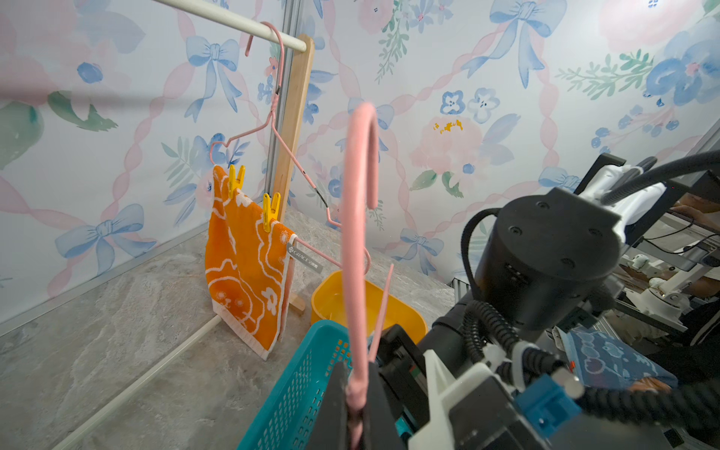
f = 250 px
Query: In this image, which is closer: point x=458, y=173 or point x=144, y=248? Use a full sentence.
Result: In the depth comparison of point x=458, y=173 and point x=144, y=248, the closer one is point x=144, y=248.
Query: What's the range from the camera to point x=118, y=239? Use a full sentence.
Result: The distance from the camera to point x=118, y=239 is 506 mm.
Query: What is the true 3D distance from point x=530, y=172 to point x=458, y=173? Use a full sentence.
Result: The actual distance between point x=530, y=172 and point x=458, y=173 is close to 178 mm.
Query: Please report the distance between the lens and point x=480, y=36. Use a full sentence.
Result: Point x=480, y=36 has a depth from the camera of 592 mm.
